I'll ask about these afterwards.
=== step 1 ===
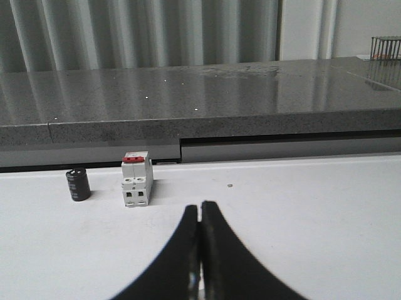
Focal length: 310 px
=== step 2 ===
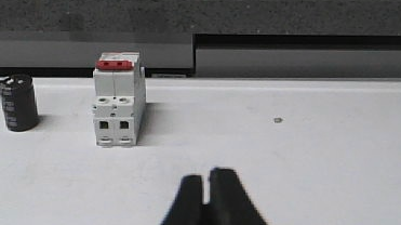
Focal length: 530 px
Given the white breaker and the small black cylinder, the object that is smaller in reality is the small black cylinder.
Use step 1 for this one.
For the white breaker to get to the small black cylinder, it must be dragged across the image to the left.
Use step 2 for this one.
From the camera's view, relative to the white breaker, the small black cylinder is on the left.
